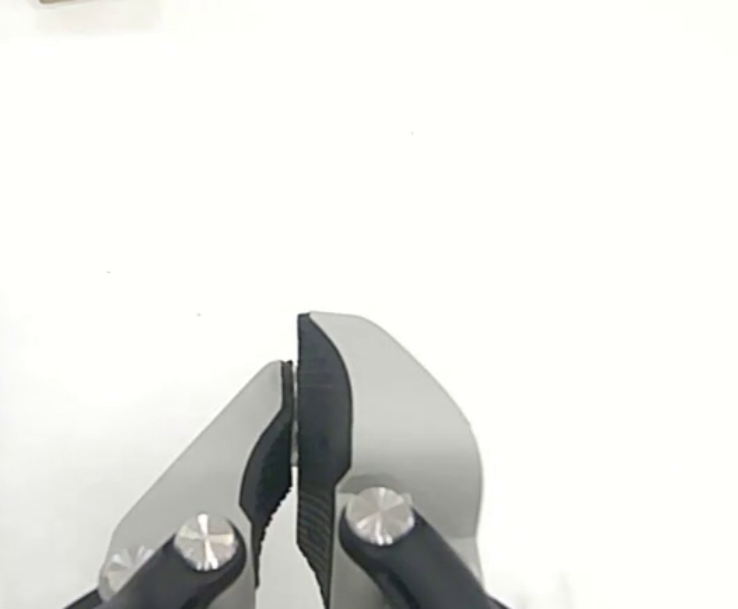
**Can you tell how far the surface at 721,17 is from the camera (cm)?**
The surface at 721,17 sits about 32.0 cm away.

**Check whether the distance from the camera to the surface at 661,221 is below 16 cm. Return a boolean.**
false

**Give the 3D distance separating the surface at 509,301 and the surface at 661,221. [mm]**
Somewhere around 73 mm.

